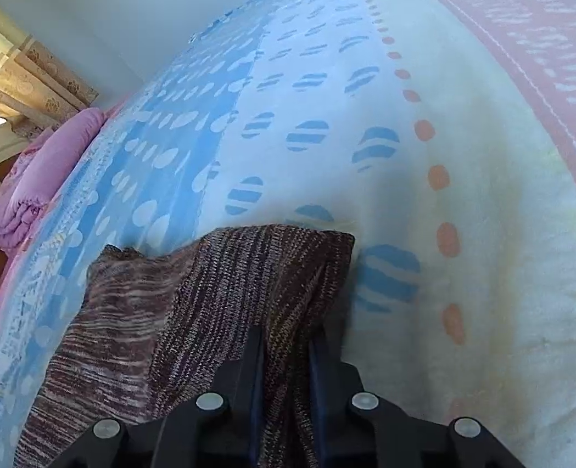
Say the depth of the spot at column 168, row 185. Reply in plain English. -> Looking through the camera, the spot at column 168, row 185 is about 29.2 cm away.
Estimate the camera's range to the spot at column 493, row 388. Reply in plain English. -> The spot at column 493, row 388 has a depth from the camera of 7.8 cm.
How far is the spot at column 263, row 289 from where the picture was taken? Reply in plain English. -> The spot at column 263, row 289 is at a depth of 11.6 cm.
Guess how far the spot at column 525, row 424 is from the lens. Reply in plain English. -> In this image, the depth of the spot at column 525, row 424 is roughly 6.6 cm.
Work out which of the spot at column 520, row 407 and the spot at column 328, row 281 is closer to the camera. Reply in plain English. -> Measured from the camera, the closer of the spot at column 520, row 407 and the spot at column 328, row 281 is the spot at column 520, row 407.
